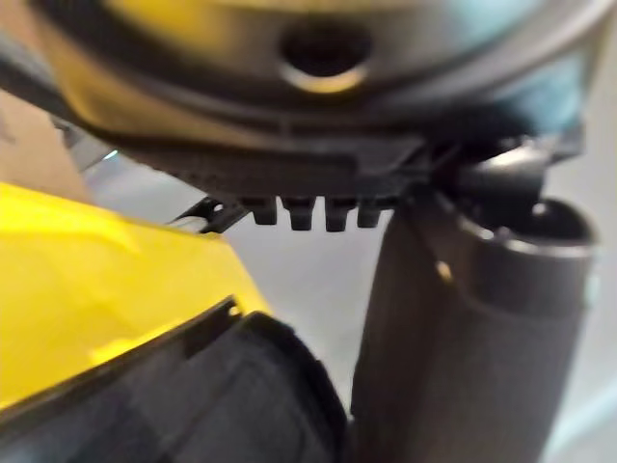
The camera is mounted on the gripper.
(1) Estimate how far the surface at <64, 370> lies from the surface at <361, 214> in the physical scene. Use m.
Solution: 0.110 meters or so.
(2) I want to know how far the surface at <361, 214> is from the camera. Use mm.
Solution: Approximately 107 millimeters.
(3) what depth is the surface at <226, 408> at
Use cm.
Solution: 11.7 centimeters from the camera.
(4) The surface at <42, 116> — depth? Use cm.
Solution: The depth is 17.7 centimeters.
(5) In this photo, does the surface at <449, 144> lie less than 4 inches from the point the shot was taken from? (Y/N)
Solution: Y
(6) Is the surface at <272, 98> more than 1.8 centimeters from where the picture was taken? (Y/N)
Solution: Y
